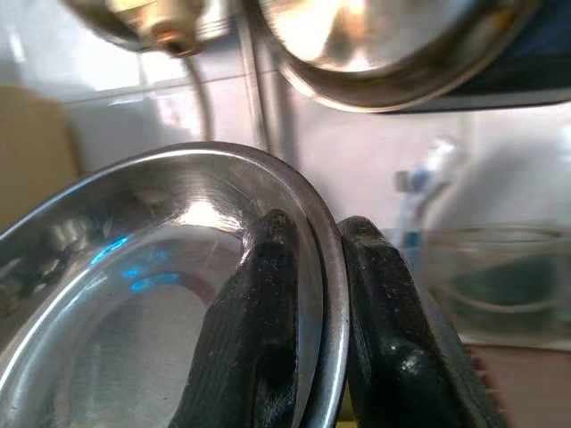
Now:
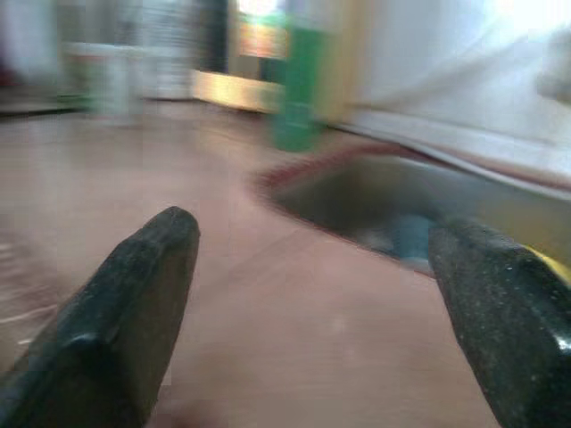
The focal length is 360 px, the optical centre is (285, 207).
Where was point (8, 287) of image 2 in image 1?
out of view
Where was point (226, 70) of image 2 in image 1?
out of view
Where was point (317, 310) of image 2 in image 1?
out of view
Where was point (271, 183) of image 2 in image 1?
out of view
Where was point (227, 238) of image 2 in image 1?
out of view
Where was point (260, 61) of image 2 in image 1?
out of view
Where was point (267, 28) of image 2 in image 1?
out of view
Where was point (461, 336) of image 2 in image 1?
on the gripper
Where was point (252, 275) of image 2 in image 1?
out of view
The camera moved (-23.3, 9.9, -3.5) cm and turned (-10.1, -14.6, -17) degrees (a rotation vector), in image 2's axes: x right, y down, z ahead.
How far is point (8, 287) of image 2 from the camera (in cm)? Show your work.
In image 1: out of view, so can't triangulate
Depth by eye: about 16.4 cm
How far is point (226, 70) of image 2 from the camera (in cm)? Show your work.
In image 1: out of view, so can't triangulate
Depth by eye: about 54.9 cm
